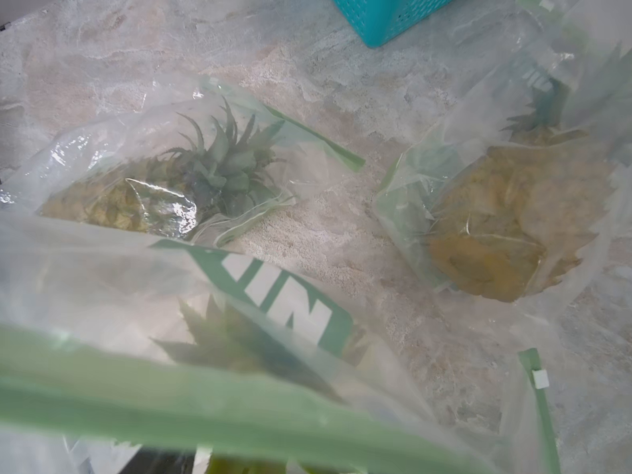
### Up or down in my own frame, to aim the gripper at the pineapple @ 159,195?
up

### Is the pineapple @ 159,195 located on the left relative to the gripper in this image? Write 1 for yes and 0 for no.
1

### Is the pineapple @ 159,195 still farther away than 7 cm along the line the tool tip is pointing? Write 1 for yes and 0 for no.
1

